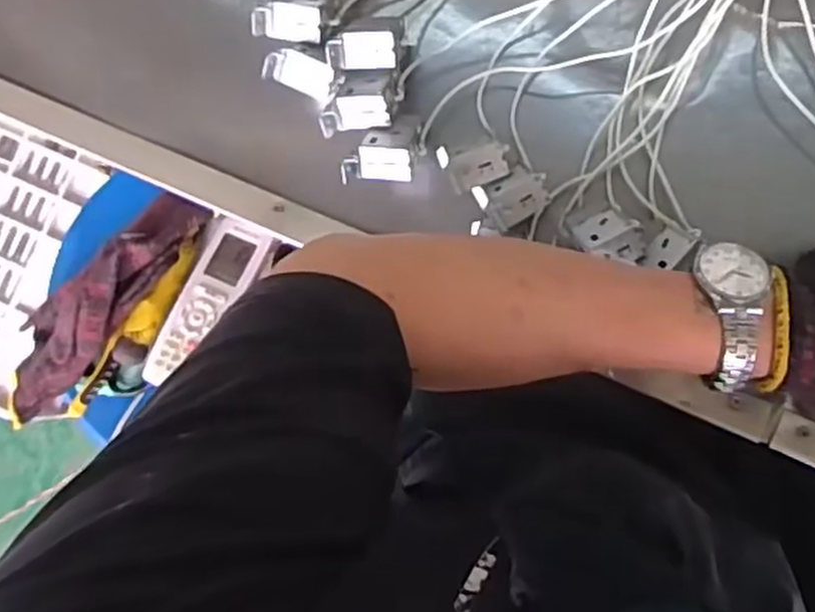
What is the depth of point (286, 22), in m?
0.51
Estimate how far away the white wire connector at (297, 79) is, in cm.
50.9
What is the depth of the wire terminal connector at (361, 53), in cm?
49.7
